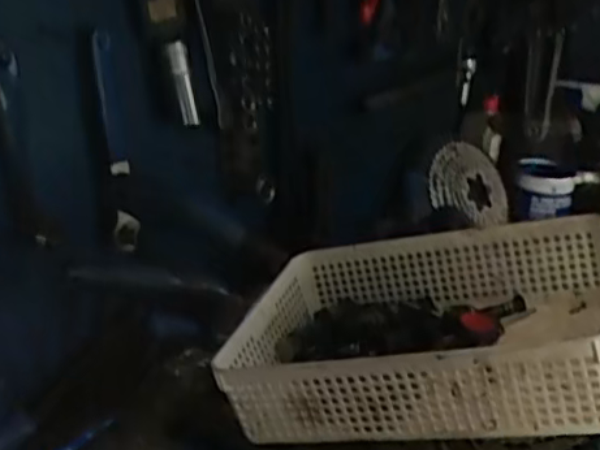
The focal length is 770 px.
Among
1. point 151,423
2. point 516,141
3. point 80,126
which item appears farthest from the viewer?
point 516,141

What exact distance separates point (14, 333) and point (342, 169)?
1.768 ft

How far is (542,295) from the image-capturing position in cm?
76.3

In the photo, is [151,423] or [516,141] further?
[516,141]

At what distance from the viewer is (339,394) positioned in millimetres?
612

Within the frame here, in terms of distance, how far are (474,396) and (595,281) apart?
23.7 centimetres

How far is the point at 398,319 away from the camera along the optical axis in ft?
2.41

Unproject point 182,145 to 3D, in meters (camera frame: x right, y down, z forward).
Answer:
(-0.120, -0.082, 0.783)

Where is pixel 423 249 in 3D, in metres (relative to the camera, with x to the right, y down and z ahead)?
(0.125, 0.024, 0.780)

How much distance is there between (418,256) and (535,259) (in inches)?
4.44

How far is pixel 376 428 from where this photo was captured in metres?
0.61

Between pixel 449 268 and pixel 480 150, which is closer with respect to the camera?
pixel 449 268

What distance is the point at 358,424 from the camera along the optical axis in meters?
0.61

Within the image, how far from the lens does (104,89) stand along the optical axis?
661 mm

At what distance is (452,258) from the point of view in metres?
0.78

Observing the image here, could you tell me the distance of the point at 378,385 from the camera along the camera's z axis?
590 mm

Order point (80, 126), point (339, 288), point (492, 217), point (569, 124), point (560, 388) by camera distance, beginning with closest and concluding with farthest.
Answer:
point (560, 388) → point (80, 126) → point (339, 288) → point (569, 124) → point (492, 217)

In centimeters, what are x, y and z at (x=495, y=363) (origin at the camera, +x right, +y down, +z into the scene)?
(14.0, 9.9, 55.4)

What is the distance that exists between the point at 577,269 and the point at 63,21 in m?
0.51

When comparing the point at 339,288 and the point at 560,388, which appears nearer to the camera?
the point at 560,388

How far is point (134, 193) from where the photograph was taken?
571mm

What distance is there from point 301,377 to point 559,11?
1.577ft

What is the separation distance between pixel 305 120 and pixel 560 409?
0.44 metres
